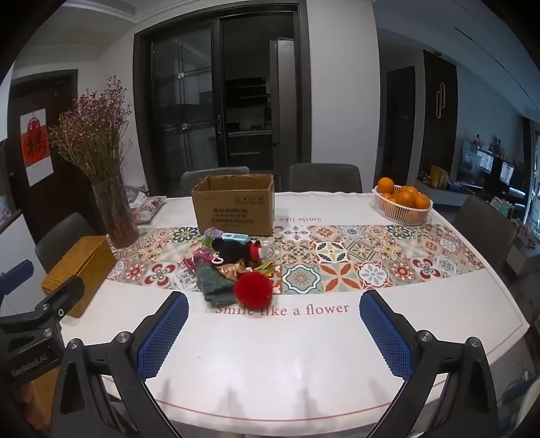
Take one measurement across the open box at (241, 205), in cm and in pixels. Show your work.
Real size ≈ 24.2 cm
Edge pixels: (193, 205), (274, 205)
Size in the image = 274 − 193 = 81 px
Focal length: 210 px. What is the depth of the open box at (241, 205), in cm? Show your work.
Distance = focal length × real size ÷ size in the image = 210 × 24.2 ÷ 81 = 62.7 cm
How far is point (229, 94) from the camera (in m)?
3.042
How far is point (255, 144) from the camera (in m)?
3.358
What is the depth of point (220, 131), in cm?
159.4
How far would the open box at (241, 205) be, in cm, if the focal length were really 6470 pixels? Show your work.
Distance = focal length × real size ÷ size in the image = 6470 × 24.2 ÷ 81 = 1933.0 cm
